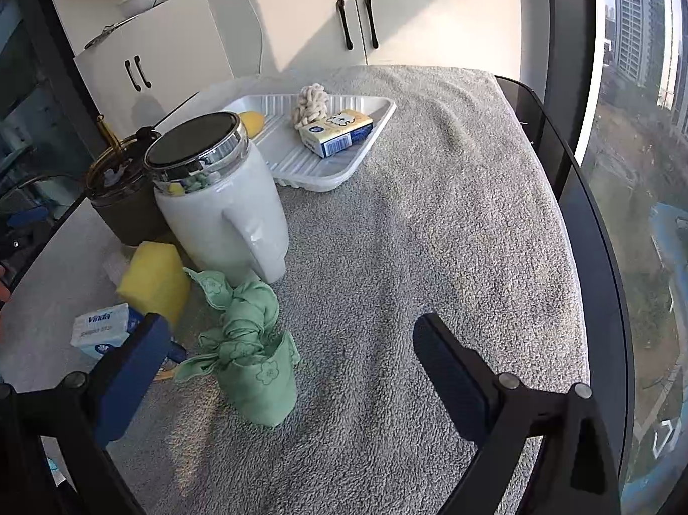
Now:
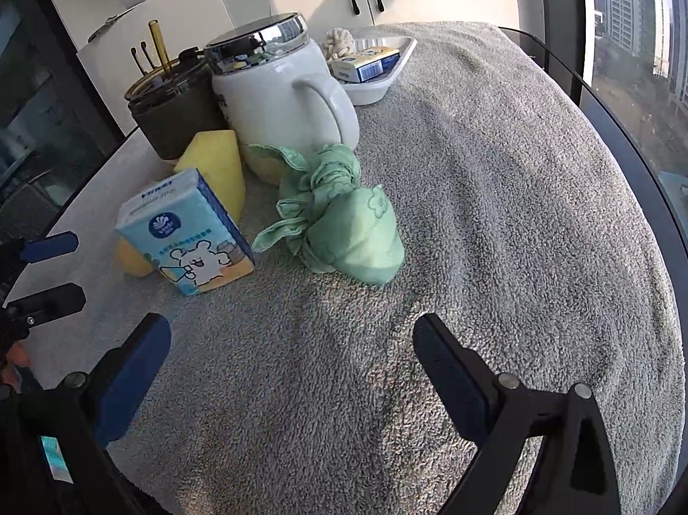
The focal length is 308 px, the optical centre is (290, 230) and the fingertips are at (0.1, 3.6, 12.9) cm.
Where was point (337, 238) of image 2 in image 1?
[234, 391]
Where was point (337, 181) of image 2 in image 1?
[240, 340]
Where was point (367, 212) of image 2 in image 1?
[256, 383]
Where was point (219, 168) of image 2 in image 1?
[160, 282]
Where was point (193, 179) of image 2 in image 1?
[124, 322]
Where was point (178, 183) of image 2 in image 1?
[113, 320]
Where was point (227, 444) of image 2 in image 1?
[157, 502]
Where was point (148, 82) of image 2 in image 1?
[103, 167]
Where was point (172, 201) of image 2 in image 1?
[108, 338]
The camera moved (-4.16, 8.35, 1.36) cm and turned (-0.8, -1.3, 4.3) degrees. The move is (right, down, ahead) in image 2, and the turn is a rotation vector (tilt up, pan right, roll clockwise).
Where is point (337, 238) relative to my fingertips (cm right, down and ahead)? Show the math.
Same point in image 1: (234, 391)
Lens distortion: too large to triangulate
Depth by eye: about 13.4 cm
Right of the camera = (x - centre x) * depth / focal length = (337 - 290) * 13.4 / 308 = 2.0 cm
Down from the camera = (y - centre y) * depth / focal length = (238 - 230) * 13.4 / 308 = 0.3 cm
From the fingertips = (right, down, depth) - fingertips = (2.0, 0.3, 13.4) - (0.1, 3.6, 12.9) = (1.9, -3.3, 0.5) cm
If I closed now, would that point be between the fingertips? no
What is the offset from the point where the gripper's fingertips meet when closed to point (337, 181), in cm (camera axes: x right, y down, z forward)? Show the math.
Same point in image 1: (240, 340)
Lens distortion: small
Without the rotation = (240, 340) rotated by (0.8, 1.3, -4.3) degrees = (256, 338)
Parallax in y = 338 - 181 = 157 px
Pixels from centre = 338 - 230 = 108 px
Depth = (focal length * move down - pixels from centre * move ahead) / parallax = (308 * 8.35 - 108 * 1.36) / 157 = (2571.8 - 146.88) / 157 = 2424.92 / 157 = 15.4 cm
Right of the camera = (x - centre x) * depth / focal length = (337 - 290) * 15.4 / 308 = 2.4 cm
Down from the camera = (y - centre y) * depth / focal length = (181 - 230) * 15.4 / 308 = -2.5 cm
From the fingertips = (right, down, depth) - fingertips = (2.4, -2.5, 15.4) - (0.1, 3.6, 12.9) = (2.3, -6.1, 2.5) cm
If I closed now, would that point be between the fingertips? no
